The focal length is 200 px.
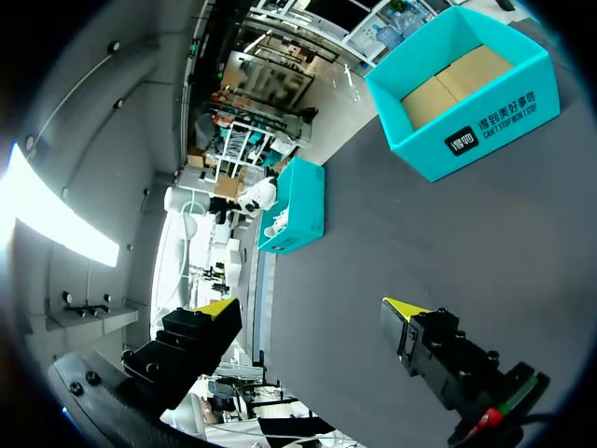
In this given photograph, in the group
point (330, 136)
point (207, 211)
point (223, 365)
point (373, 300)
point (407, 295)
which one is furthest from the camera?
point (330, 136)

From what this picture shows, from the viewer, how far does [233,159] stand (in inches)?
150.21

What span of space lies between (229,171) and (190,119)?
174.0cm

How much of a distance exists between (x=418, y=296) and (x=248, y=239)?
1.895 m

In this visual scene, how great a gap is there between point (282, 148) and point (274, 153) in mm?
376

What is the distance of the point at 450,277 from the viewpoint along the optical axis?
0.902 feet

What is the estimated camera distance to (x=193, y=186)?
450.1 cm

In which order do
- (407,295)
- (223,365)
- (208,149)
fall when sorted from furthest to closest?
1. (208,149)
2. (223,365)
3. (407,295)

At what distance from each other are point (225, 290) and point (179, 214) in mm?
3546

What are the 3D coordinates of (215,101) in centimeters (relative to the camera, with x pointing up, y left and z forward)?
(213.2, 158.2, 245.2)

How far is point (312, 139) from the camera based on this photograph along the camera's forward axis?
3219 mm

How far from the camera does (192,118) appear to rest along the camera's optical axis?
11.108 feet

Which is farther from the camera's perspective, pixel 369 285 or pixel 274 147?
pixel 274 147

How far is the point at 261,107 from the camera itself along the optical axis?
2.930m

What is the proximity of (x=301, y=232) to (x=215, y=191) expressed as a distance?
8.115 ft

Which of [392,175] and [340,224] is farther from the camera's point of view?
[340,224]

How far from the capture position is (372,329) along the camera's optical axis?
1.311 feet

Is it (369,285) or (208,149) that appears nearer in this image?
(369,285)

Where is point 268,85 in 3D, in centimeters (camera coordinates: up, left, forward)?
(394.6, 118.1, 420.1)

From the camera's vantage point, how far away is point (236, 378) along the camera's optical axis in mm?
1942

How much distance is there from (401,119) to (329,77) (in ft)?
13.740

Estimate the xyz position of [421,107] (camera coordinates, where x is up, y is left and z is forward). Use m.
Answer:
(0.312, -0.281, 0.372)

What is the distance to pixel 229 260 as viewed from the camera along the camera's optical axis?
216.9cm
